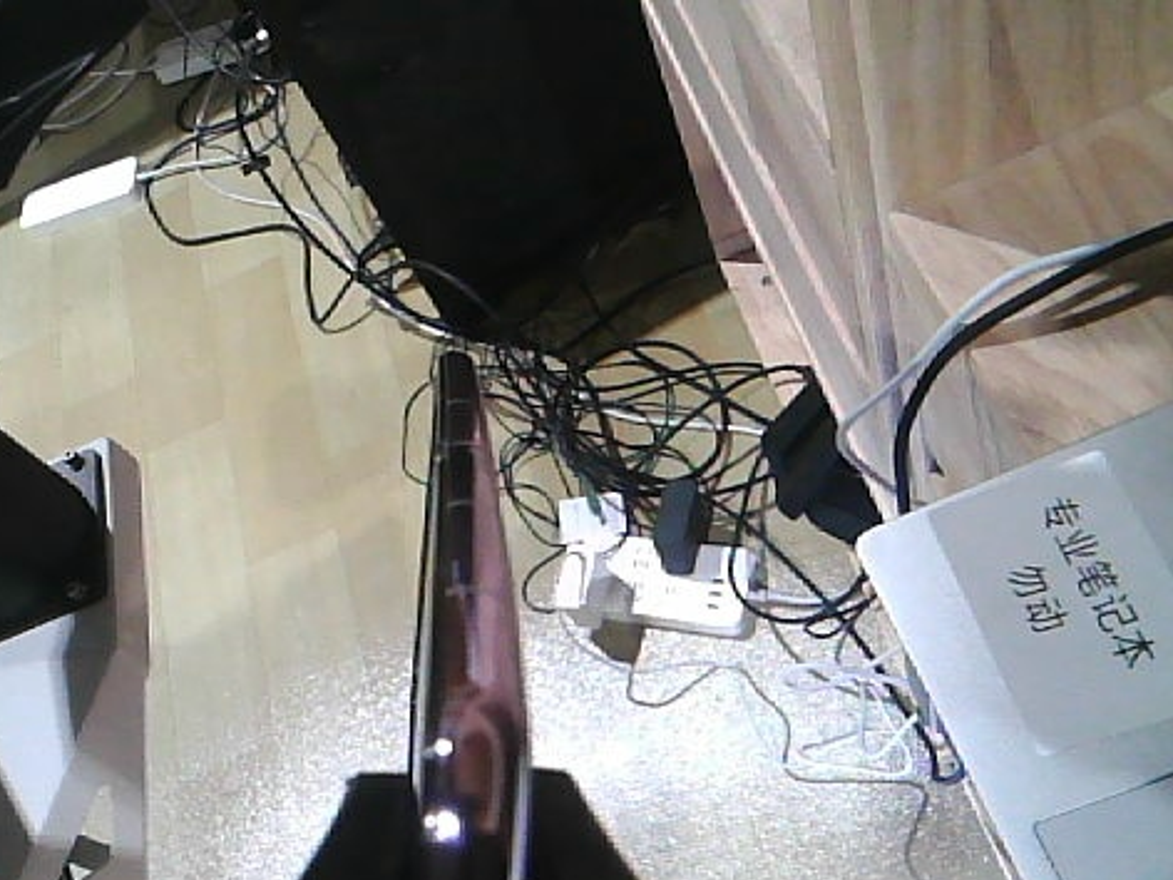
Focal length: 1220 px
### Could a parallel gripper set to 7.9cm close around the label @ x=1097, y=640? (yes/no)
yes

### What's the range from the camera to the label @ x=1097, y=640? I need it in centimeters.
about 33.1cm

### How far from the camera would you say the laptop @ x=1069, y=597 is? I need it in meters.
about 0.339m

